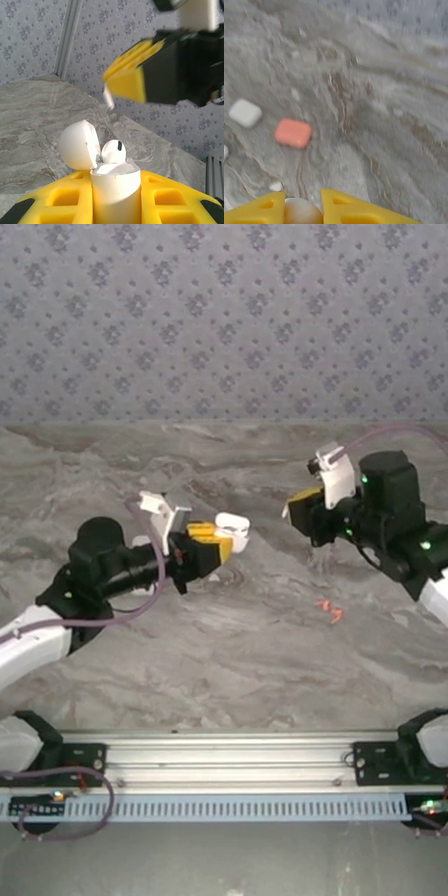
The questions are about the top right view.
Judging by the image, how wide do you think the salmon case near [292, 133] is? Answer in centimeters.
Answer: Just about 5.9 centimeters.
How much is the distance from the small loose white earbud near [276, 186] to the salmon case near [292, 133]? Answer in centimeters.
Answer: It's about 8.6 centimeters.
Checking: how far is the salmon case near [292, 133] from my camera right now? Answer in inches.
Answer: Maybe 16.0 inches.
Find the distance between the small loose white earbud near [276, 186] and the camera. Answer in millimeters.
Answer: 381 millimeters from the camera.
